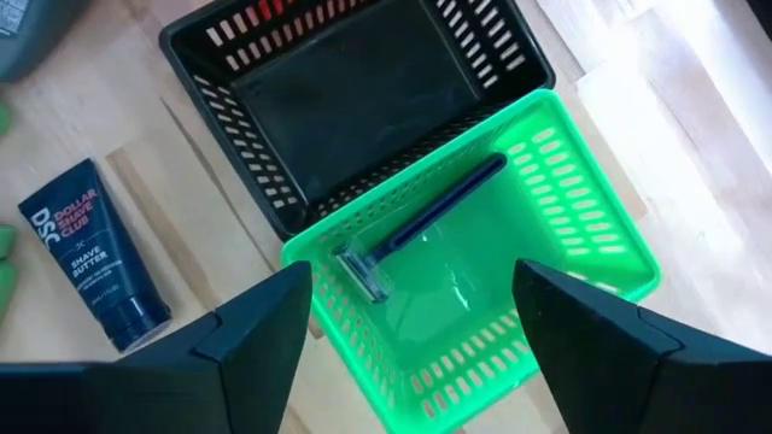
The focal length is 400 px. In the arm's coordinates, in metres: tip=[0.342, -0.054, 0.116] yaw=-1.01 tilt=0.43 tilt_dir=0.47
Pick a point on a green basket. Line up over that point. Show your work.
Green basket: pixel (592, 217)
Spot straight below the gripper: (393, 263)
Error right in the picture ~ 0.104 m
Error up in the picture ~ 0.027 m
Picture right, in the arm's axes = (cos(yaw), sin(yaw)) = (cos(-1.01), sin(-1.01)) = (0.532, -0.847)
Picture up, in the arm's axes = (-sin(yaw), cos(yaw)) = (0.847, 0.532)
Move = error right * picture right + error up * picture up = 0.104 * (0.532, -0.847) + 0.027 * (0.847, 0.532) = (0.078, -0.074) m
Target = tip + move = (0.342, -0.054) + (0.078, -0.074) = (0.420, -0.128) m
Length of the move = sqrt(0.078**2 + (-0.074)**2) = 0.108 m
Lined up before the move (within 0.02 m)? 0.108 >= 0.02, so no
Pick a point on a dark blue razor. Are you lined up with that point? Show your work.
Dark blue razor: pixel (415, 223)
Spot straight below the gripper: (393, 263)
Error right in the picture ~ 0.012 m
Error up in the picture ~ 0.024 m
Picture right, in the arm's axes = (cos(yaw), sin(yaw)) = (cos(-1.01), sin(-1.01)) = (0.532, -0.847)
Picture up, in the arm's axes = (-sin(yaw), cos(yaw)) = (0.847, 0.532)
Move = error right * picture right + error up * picture up = 0.012 * (0.532, -0.847) + 0.024 * (0.847, 0.532) = (0.027, 0.003) m
Target = tip + move = (0.342, -0.054) + (0.027, 0.003) = (0.369, -0.051) m
Length of the move = sqrt(0.027**2 + 0.003**2) = 0.027 m
Lined up (within 0.02 m)? 0.027 >= 0.02, so no
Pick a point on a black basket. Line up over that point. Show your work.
Black basket: pixel (206, 72)
Spot straight below the gripper: (393, 263)
Error right in the picture ~ -0.098 m
Error up in the picture ~ 0.098 m
Picture right, in the arm's axes = (cos(yaw), sin(yaw)) = (cos(-1.01), sin(-1.01)) = (0.532, -0.847)
Picture up, in the arm's axes = (-sin(yaw), cos(yaw)) = (0.847, 0.532)
Move = error right * picture right + error up * picture up = -0.098 * (0.532, -0.847) + 0.098 * (0.847, 0.532) = (0.031, 0.135) m
Target = tip + move = (0.342, -0.054) + (0.031, 0.135) = (0.373, 0.081) m
Length of the move = sqrt(0.031**2 + 0.135**2) = 0.139 m
Lined up before the move (within 0.02 m)? 0.139 >= 0.02, so no
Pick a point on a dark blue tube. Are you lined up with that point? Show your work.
Dark blue tube: pixel (89, 252)
Spot straight below the gripper: (393, 263)
Error right in the picture ~ -0.162 m
Error up in the picture ~ 0.006 m
Picture right, in the arm's axes = (cos(yaw), sin(yaw)) = (cos(-1.01), sin(-1.01)) = (0.532, -0.847)
Picture up, in the arm's axes = (-sin(yaw), cos(yaw)) = (0.847, 0.532)
Move = error right * picture right + error up * picture up = -0.162 * (0.532, -0.847) + 0.006 * (0.847, 0.532) = (-0.081, 0.140) m
Target = tip + move = (0.342, -0.054) + (-0.081, 0.140) = (0.261, 0.086) m
Length of the move = sqrt((-0.081)**2 + 0.140**2) = 0.162 m
Lined up (within 0.02 m)? 0.162 >= 0.02, so no
